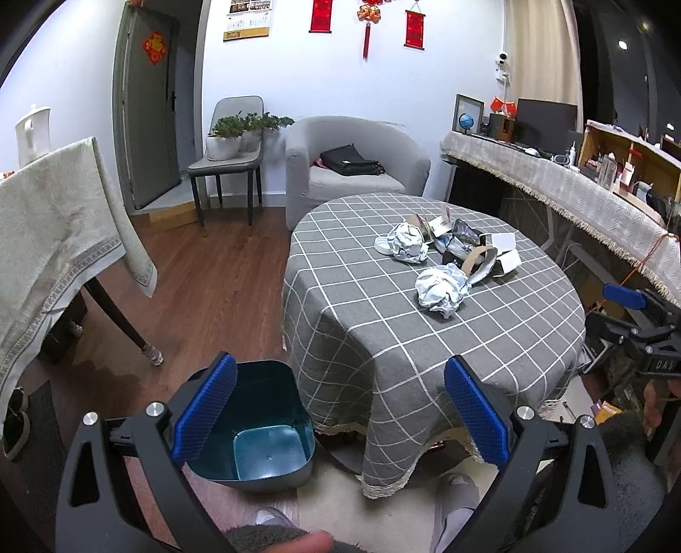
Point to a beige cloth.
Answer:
[54,220]

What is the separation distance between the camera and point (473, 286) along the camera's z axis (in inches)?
11.86

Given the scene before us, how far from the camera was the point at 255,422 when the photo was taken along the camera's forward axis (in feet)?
1.951

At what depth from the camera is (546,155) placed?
0.870 m

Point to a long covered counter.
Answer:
[566,179]

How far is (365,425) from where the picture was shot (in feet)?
1.302

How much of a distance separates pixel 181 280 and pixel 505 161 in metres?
1.721

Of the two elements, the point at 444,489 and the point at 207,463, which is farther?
the point at 444,489

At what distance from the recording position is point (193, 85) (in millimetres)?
1227

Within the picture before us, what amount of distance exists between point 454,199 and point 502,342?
1.646 meters

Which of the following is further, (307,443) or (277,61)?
(277,61)

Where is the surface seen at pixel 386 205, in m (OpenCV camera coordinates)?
(0.096, -0.154, 0.503)

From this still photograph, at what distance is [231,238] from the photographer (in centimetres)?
141.9

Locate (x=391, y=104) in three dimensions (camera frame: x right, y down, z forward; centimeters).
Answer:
(36.2, -121.0, 145.9)

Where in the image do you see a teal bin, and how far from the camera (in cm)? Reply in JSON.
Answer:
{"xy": [255, 429], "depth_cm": 59.6}

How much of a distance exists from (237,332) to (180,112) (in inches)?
107.74

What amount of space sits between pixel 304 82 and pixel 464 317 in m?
1.761

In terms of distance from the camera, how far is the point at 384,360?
0.698 ft

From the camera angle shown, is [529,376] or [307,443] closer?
[529,376]

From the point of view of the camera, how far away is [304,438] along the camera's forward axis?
0.569 m
